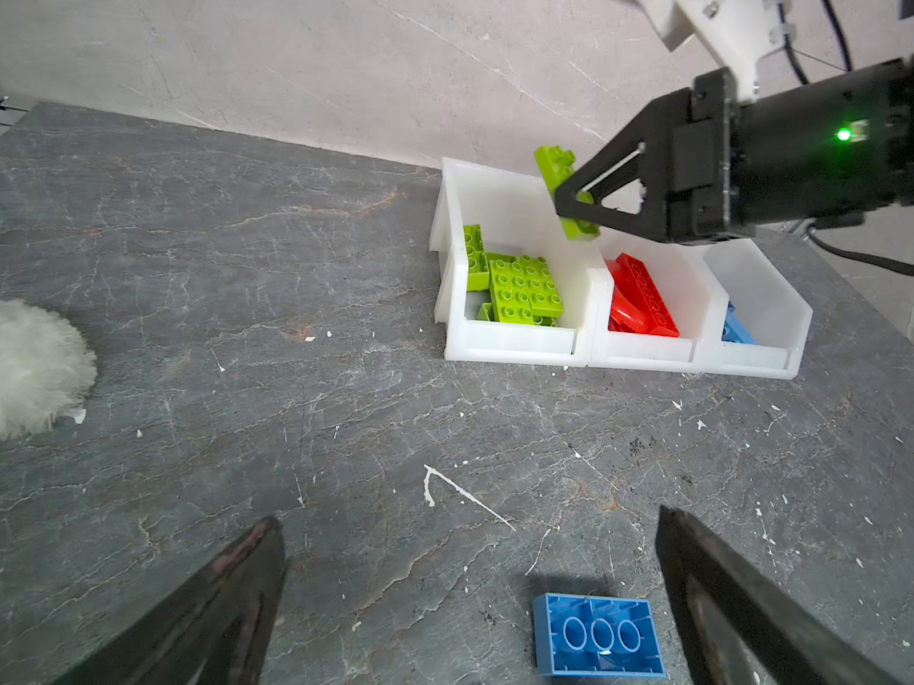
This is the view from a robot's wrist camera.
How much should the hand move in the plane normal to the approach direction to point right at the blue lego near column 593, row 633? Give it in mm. 63 millimeters to the right, 139 millimeters down
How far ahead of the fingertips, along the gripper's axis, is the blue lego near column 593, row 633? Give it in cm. ~5.0 centimeters
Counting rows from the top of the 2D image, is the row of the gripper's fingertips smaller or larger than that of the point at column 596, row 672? smaller
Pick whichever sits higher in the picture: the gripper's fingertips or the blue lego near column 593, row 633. the gripper's fingertips
